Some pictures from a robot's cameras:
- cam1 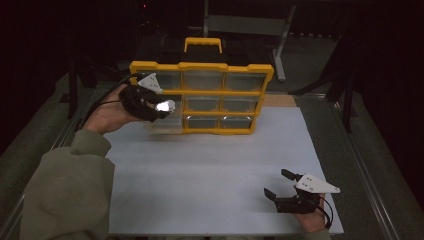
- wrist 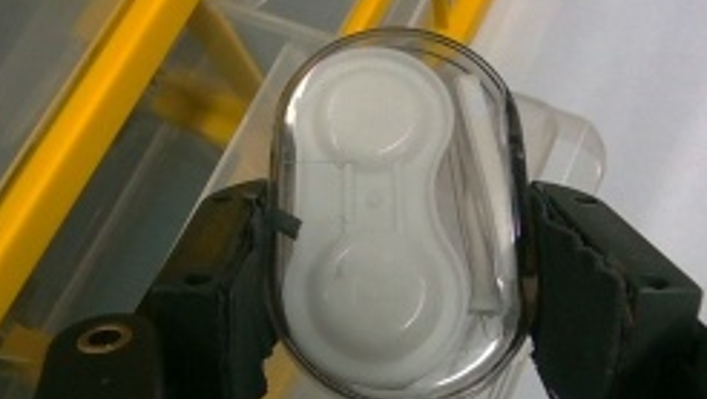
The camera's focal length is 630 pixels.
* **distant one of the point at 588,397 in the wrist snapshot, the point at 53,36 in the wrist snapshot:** point at 53,36 in the wrist snapshot
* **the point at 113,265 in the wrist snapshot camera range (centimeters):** 22.3
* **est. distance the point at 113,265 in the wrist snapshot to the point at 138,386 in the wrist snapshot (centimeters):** 17.4
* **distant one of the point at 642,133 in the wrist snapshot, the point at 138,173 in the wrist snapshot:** point at 642,133 in the wrist snapshot
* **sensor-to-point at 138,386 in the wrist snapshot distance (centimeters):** 6.2
